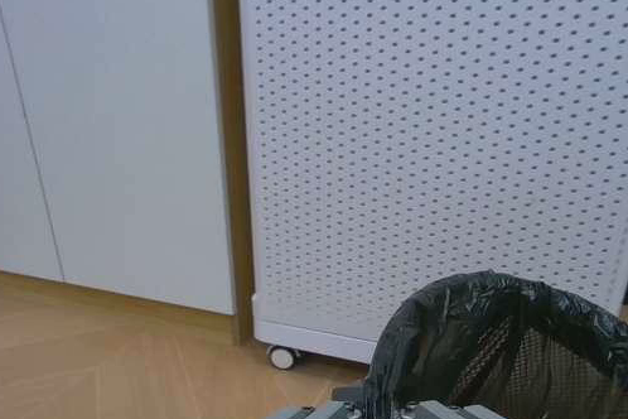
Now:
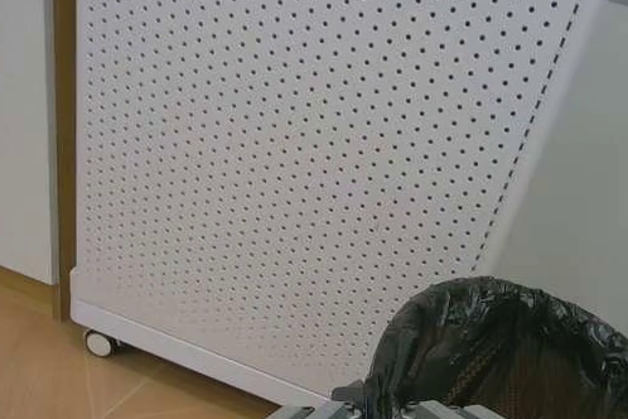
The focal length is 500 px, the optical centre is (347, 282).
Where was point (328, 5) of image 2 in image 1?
[464, 24]
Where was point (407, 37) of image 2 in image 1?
[538, 33]
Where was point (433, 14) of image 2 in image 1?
[559, 9]
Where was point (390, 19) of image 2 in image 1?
[521, 22]
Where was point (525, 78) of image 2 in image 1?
out of view
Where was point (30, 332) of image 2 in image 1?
[221, 359]
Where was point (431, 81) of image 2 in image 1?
[566, 65]
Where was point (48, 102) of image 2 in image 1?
[220, 160]
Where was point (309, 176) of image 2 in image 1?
[463, 170]
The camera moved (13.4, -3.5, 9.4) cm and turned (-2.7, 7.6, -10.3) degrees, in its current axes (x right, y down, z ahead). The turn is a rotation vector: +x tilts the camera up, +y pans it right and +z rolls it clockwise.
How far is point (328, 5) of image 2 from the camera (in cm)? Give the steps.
In image 1: (464, 24)
Lens distortion: small
Corrected for the turn = (464, 24) rotated by (2.7, -7.6, 10.3) degrees = (444, 21)
Disparity in x = 444 - 328 = 116 px
Pixels from centre = 444 - 347 = 97 px
Depth = (focal length · move right - pixels from centre · move ahead) / disparity = (500 · 13.4 - 97 · 9.4) / 116 = (6700 - 911.8) / 116 = 5788.2 / 116 = 49.9 cm
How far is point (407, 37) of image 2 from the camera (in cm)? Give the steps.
In image 1: (538, 33)
Lens distortion: small
Corrected for the turn = (538, 33) rotated by (2.7, -7.6, 10.3) degrees = (511, 47)
Disparity in x = 511 - 407 = 104 px
Pixels from centre = 511 - 347 = 164 px
Depth = (focal length · move right - pixels from centre · move ahead) / disparity = (500 · 13.4 - 164 · 9.4) / 104 = (6700 - 1541.6) / 104 = 5158.4 / 104 = 49.6 cm
